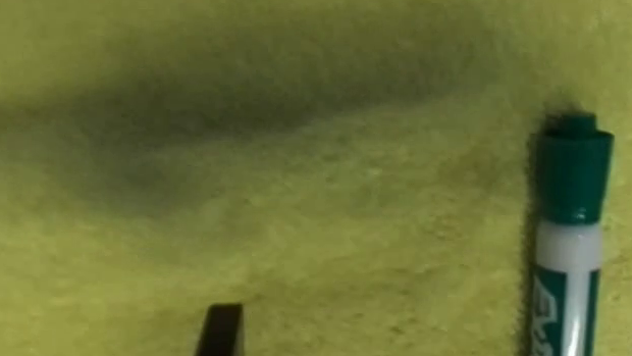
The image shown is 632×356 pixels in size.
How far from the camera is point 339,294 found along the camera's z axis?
20.1 centimetres

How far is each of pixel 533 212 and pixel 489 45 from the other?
0.049 metres

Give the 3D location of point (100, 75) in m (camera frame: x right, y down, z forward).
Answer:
(-0.049, -0.023, 0.171)

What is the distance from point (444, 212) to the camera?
203 mm

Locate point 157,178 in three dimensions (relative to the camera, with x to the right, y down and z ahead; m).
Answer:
(-0.038, 0.000, 0.180)

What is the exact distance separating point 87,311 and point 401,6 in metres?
0.108

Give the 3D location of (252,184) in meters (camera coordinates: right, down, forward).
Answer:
(-0.016, 0.002, 0.187)

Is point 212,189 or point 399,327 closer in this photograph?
point 212,189

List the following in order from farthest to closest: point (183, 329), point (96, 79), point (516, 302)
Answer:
1. point (516, 302)
2. point (183, 329)
3. point (96, 79)

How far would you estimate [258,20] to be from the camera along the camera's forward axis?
0.177m

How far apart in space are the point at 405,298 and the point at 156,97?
87 millimetres

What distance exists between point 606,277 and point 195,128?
0.131m

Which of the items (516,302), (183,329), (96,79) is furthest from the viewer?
(516,302)

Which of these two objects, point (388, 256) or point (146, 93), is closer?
point (146, 93)

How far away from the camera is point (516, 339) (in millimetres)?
221

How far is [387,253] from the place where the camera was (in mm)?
202

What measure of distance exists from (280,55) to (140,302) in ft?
0.233

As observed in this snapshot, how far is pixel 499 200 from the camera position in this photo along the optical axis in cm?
20.7

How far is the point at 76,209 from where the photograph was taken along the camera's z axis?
0.177m

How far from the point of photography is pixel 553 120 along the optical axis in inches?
8.06

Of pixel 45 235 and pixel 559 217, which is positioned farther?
pixel 559 217

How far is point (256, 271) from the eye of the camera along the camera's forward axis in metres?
0.193
